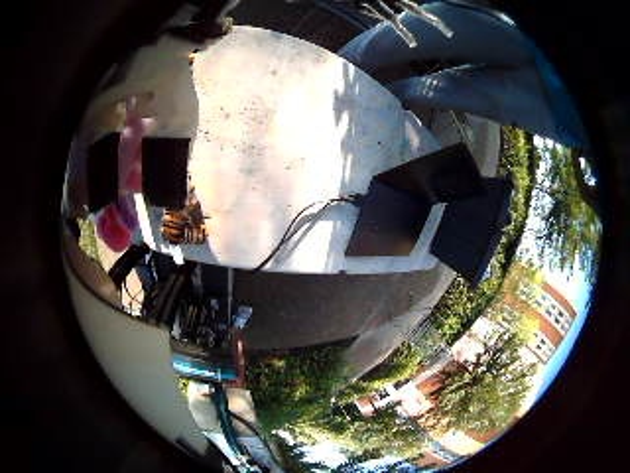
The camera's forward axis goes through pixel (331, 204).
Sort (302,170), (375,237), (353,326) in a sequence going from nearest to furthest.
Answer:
(302,170) < (375,237) < (353,326)

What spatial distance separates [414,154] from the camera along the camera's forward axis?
42.9 centimetres

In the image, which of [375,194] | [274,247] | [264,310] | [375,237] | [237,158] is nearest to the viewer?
[237,158]

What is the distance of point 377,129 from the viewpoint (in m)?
0.348

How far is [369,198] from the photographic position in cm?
38.9

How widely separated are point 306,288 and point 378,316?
1.363 metres

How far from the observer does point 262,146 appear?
10.39 inches

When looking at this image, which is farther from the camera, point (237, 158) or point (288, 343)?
point (288, 343)

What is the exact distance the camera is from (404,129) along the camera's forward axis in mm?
383

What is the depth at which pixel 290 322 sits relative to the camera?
1.161m

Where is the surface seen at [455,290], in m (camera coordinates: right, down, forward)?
(3.116, 1.819, 2.665)

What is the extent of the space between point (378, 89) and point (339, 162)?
0.817 ft

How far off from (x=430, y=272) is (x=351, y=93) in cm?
255.3

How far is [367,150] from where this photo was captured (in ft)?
1.170

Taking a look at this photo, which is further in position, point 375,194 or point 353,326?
point 353,326

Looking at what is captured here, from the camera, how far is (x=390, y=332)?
7.461 feet

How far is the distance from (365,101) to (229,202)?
40.3 cm

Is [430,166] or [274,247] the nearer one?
[430,166]

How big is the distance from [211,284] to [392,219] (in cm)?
75.0

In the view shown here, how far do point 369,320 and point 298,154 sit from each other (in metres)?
2.133

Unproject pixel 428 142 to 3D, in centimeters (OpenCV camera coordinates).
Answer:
(36.3, -27.3, 44.3)

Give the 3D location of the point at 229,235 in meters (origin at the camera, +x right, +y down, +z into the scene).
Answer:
(-0.229, 0.042, 0.296)

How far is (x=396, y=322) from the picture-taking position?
2162 millimetres
